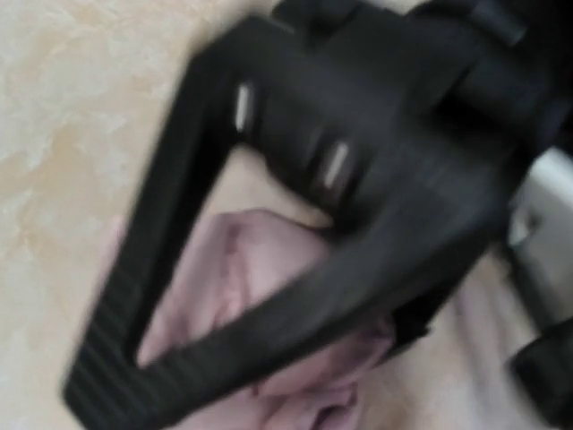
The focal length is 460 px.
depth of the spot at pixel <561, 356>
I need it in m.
0.101 m.
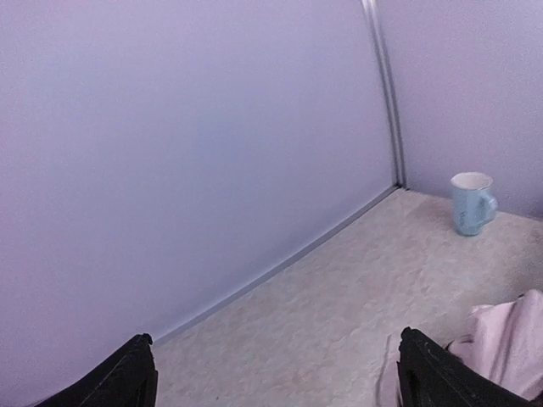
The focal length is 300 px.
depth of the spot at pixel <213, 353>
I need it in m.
0.433 m.
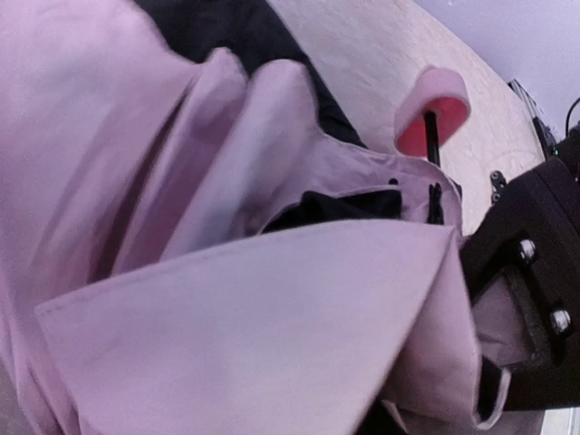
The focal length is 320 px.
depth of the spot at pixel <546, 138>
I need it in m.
0.387 m.
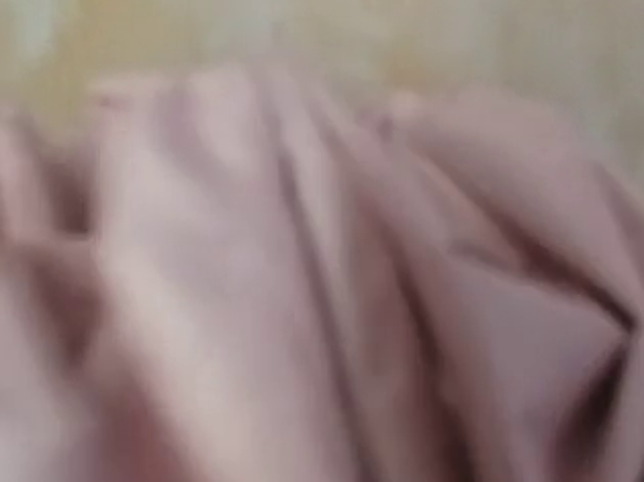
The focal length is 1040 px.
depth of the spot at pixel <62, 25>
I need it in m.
0.145 m.
